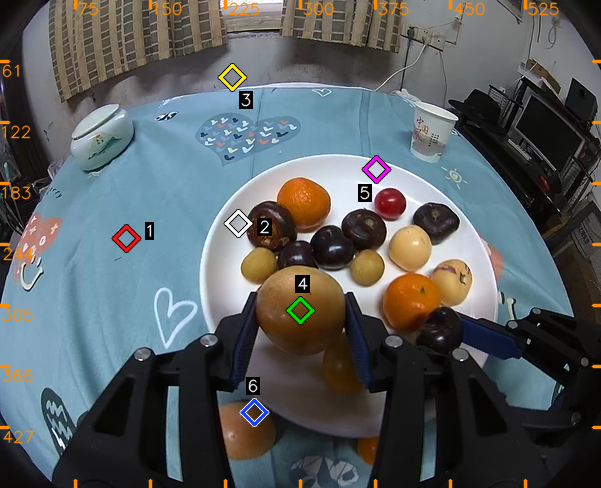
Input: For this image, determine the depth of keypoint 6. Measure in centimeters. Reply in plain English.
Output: Measured from the camera, keypoint 6 is 11.2 centimeters away.
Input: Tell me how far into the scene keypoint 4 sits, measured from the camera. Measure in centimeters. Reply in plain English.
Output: The z-distance from the camera to keypoint 4 is 9.6 centimeters.
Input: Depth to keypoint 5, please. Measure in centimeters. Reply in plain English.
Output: Keypoint 5 is at a depth of 24.0 centimeters.
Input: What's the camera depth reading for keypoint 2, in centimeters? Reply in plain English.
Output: The distance from the camera to keypoint 2 comes out to 18.9 centimeters.
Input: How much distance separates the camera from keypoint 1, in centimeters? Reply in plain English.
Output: The distance from the camera to keypoint 1 is 19.7 centimeters.
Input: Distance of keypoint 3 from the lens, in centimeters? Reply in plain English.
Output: Keypoint 3 is at a depth of 77.1 centimeters.
